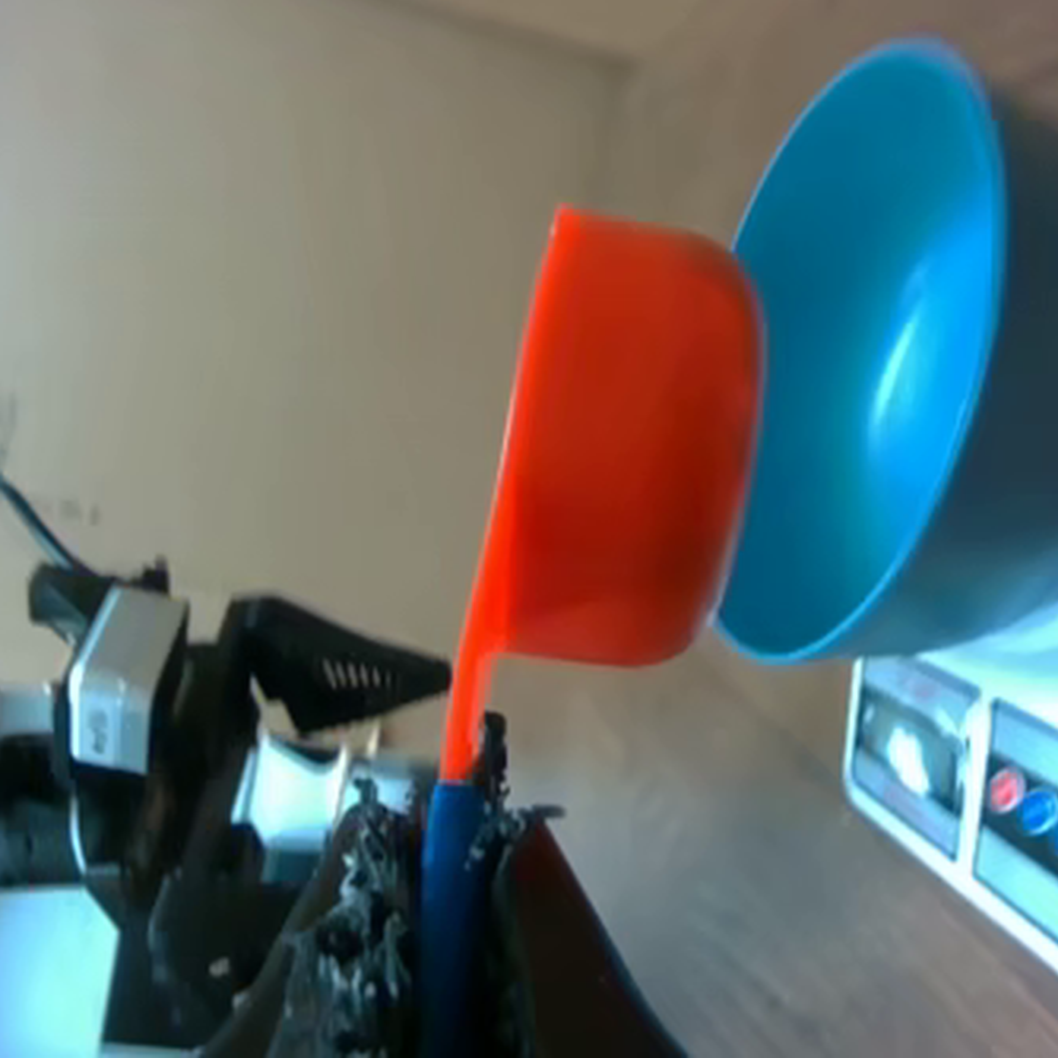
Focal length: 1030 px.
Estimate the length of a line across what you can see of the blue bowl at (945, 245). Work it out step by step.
Real size ≈ 13.4 cm
Edges: (940, 643), (969, 70)
Apparent size = sqrt((969 - 940)^2 + (643 - 70)^2) = 574 px
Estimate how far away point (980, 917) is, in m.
0.32
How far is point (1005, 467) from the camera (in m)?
0.22
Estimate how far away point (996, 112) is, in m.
0.23
